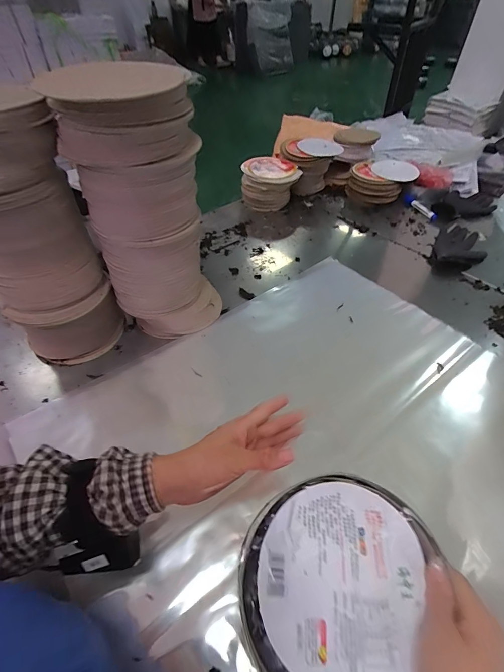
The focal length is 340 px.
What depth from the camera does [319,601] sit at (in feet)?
0.98

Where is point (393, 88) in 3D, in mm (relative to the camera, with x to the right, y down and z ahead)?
(651, -1141, 1553)

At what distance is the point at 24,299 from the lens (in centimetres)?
50.0

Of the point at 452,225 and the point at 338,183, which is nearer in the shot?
the point at 452,225

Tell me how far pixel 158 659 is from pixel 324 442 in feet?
1.00

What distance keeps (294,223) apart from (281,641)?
88.7 cm

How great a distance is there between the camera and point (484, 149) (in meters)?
1.07

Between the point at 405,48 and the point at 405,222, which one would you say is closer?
the point at 405,222

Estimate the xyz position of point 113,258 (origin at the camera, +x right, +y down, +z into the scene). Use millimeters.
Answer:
(-211, -117, 513)

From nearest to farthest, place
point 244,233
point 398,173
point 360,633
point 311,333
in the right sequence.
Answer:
point 360,633, point 311,333, point 244,233, point 398,173

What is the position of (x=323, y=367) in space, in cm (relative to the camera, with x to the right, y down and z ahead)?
(13.1, 5.8, 61.5)

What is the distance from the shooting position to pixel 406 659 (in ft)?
0.93

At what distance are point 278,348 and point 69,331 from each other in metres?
0.37

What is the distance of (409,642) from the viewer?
28.9cm

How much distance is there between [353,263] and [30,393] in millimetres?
745

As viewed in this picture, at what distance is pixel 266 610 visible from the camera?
0.30 m

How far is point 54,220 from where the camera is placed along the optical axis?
47.4cm

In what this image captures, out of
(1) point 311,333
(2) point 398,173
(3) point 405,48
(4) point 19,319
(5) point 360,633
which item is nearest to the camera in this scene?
(5) point 360,633

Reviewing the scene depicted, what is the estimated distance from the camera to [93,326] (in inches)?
23.54

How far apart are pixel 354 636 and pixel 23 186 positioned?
586mm

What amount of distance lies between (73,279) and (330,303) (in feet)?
1.54

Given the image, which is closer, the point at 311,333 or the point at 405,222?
the point at 311,333

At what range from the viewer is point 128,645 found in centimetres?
34.7
